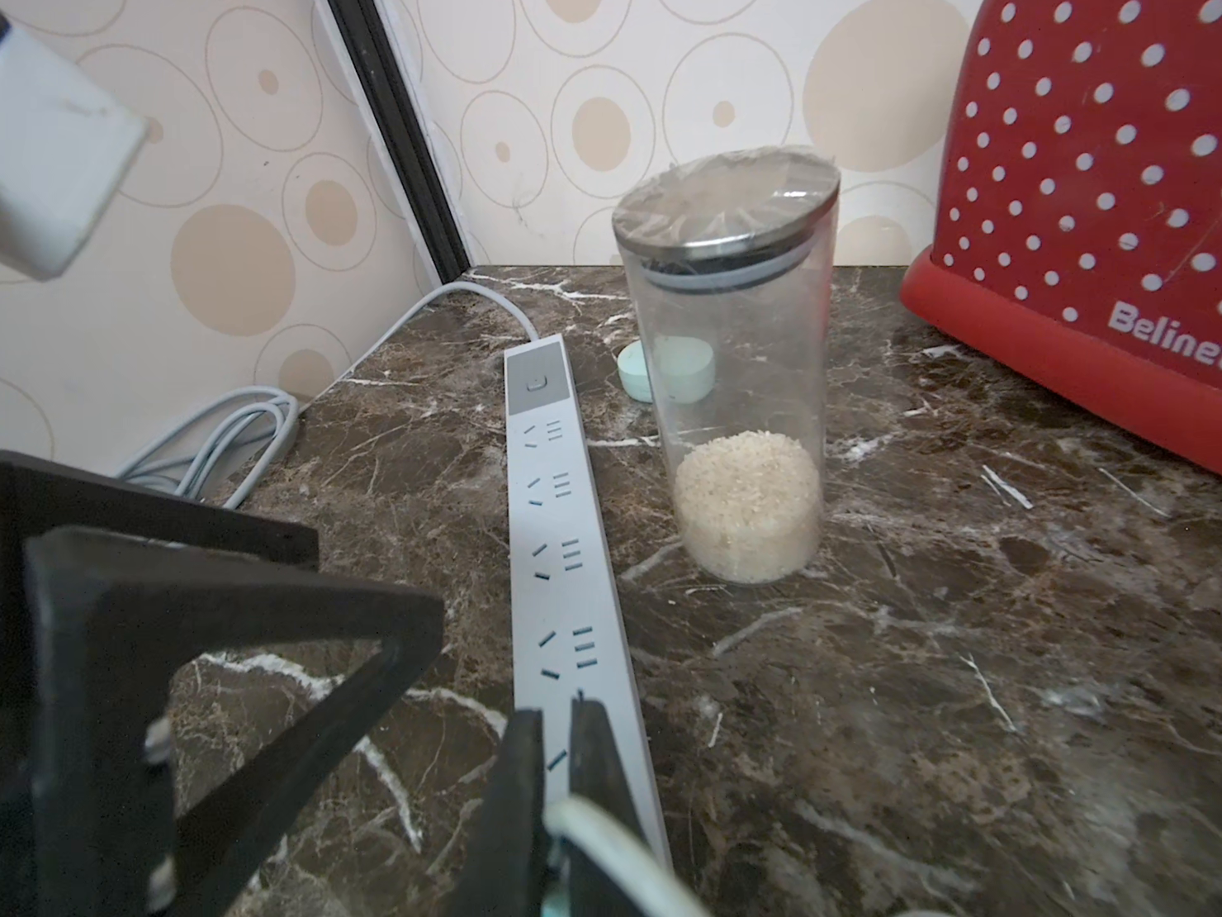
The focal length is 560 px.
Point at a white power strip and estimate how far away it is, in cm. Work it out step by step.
Location: (551, 544)
Endpoints: (511, 623), (620, 601)
Size in the image = √((620 − 511)² + (623 − 601)²) = 111 px
Physical size ≈ 4.5 cm
Distance = focal length × physical size / size in the image = 560 × 4.5 / 111 = 22.7 cm
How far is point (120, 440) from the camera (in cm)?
43.3
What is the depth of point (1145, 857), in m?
0.153
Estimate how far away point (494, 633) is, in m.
0.262
